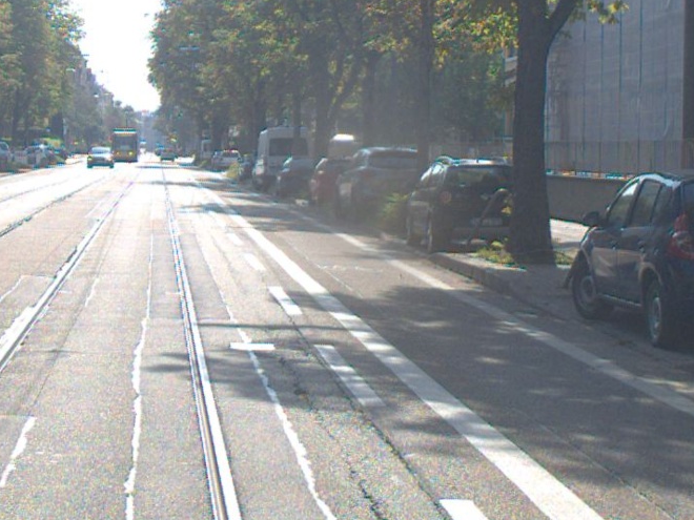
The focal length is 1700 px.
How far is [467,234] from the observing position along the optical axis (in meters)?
27.9

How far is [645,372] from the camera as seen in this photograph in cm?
1348

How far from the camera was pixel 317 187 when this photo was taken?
48547 mm

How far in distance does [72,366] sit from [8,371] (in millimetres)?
520

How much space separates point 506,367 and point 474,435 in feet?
12.0

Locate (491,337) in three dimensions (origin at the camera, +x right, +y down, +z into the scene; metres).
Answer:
(1.28, 0.65, 15.46)

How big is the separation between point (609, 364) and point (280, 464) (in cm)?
609

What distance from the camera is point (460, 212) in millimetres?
27925

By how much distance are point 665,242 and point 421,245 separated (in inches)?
576

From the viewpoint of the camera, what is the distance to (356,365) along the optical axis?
12.6 m

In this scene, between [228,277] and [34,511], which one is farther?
[228,277]

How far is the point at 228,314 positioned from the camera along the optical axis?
16.2 metres

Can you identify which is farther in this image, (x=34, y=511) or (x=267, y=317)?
(x=267, y=317)

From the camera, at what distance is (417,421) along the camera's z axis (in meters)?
9.86

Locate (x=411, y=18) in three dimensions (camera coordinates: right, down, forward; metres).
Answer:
(1.29, -4.63, 34.10)

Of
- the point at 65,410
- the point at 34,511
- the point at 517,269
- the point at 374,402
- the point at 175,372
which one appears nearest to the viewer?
the point at 34,511

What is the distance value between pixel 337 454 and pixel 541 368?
4.75 m

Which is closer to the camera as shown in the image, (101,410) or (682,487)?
(682,487)

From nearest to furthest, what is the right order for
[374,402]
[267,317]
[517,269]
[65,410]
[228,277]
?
[65,410], [374,402], [267,317], [228,277], [517,269]

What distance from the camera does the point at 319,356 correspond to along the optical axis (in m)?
13.0

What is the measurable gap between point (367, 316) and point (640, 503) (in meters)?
8.43

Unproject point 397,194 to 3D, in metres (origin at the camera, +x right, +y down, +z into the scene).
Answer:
(0.98, -1.21, 33.49)

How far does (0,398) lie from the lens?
10.5 m
